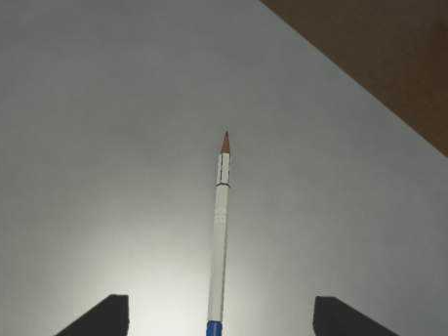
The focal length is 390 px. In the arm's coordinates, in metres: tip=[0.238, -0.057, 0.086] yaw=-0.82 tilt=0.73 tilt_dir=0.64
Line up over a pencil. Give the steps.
Pencil: pixel (219, 250)
Going straight down, the gripper lands at: (200, 327)
Error right in the image ≈ 0.009 m
Error up in the image ≈ 0.038 m
Image right, in the arm's axes = (cos(yaw), sin(yaw)) = (cos(-0.82), sin(-0.82)) = (0.682, -0.731)
Image up, in the arm's axes = (-sin(yaw), cos(yaw)) = (0.731, 0.682)
Move = error right × image right + error up × image up = 0.009 × (0.682, -0.731) + 0.038 × (0.731, 0.682) = (0.034, 0.019) m
New position = tip + move = (0.238, -0.057) + (0.034, 0.019) = (0.272, -0.038) m
Distance to move = √(0.034² + 0.019²) = 0.039 m
Lined up before the move (within 0.02 m)? 0.039 ≥ 0.02, so no
